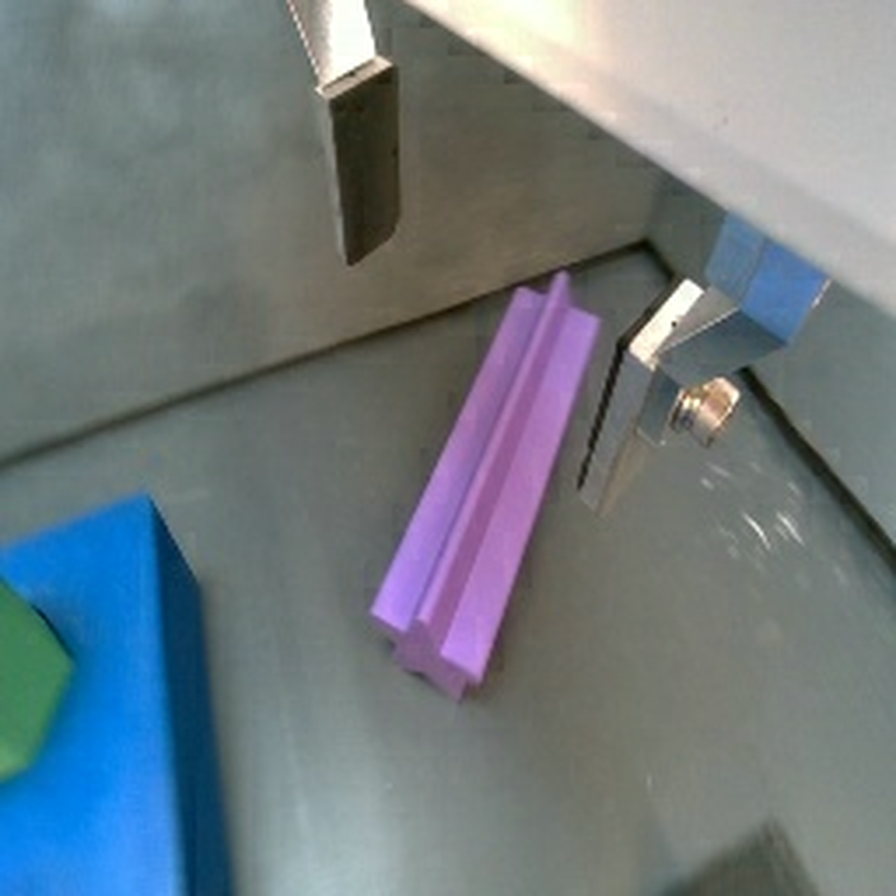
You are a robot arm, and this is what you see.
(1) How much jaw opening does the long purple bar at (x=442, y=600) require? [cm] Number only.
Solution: 4.2
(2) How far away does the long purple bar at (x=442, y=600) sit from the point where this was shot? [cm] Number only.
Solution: 18.6
